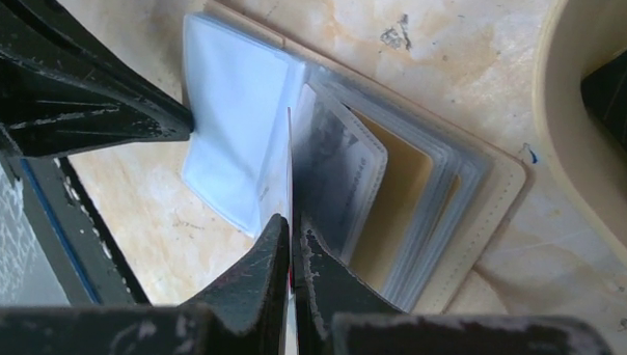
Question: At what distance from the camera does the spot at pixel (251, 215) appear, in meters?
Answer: 0.219 m.

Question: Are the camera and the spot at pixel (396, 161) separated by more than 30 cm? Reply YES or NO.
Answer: NO.

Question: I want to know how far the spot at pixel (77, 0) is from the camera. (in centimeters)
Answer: 28.3 cm.

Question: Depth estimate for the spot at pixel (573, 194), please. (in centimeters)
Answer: 8.7 cm.

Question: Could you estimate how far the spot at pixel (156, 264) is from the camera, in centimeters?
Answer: 30.4 cm.

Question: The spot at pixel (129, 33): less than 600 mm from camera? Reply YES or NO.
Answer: YES.

